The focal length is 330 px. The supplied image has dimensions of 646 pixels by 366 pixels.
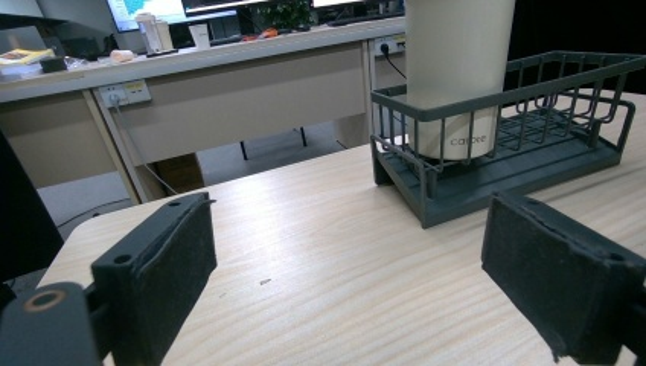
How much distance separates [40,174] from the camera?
135.3 centimetres

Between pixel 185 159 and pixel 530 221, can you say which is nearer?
pixel 530 221

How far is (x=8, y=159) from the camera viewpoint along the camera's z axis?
37.29 inches

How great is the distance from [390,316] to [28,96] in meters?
1.567

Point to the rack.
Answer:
(503, 144)

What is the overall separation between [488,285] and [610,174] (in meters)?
0.217

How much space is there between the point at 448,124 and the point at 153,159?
1.487 meters

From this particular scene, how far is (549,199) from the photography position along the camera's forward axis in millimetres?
304

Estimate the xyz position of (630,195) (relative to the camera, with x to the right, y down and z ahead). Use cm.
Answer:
(27.3, 1.1, 29.2)

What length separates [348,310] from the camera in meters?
0.223

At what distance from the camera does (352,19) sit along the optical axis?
5.932 ft

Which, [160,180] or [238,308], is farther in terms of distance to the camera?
[160,180]

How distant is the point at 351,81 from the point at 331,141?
772 mm

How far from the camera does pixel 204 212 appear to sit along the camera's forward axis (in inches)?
3.63

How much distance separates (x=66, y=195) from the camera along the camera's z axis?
7.002 feet

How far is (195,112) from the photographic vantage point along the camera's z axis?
144.3 centimetres

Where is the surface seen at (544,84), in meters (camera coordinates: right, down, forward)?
(0.183, -0.081, 0.270)
